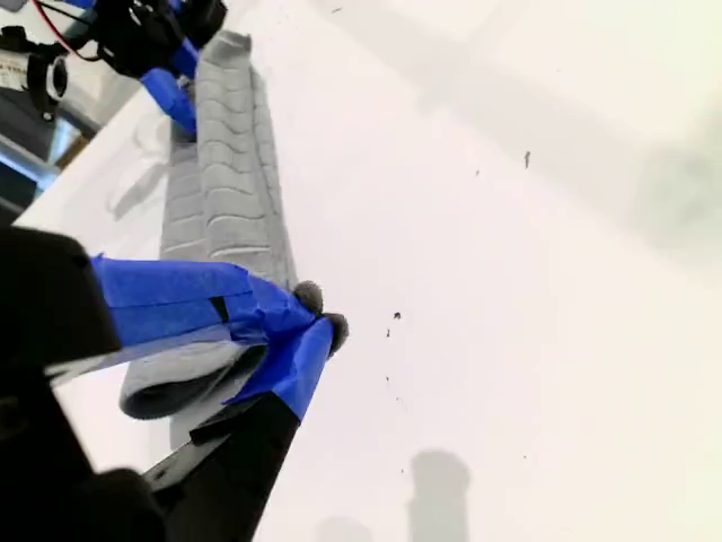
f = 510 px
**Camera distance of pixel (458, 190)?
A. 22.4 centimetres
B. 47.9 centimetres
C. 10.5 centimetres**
A. 22.4 centimetres

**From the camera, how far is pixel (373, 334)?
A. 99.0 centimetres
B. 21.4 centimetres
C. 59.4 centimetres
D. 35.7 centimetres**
B. 21.4 centimetres

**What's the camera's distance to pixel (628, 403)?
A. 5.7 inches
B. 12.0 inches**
A. 5.7 inches

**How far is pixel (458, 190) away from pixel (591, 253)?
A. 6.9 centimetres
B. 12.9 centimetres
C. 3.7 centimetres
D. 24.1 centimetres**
A. 6.9 centimetres

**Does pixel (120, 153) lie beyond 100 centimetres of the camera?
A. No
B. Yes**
A. No

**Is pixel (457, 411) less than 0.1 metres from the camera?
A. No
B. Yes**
A. No

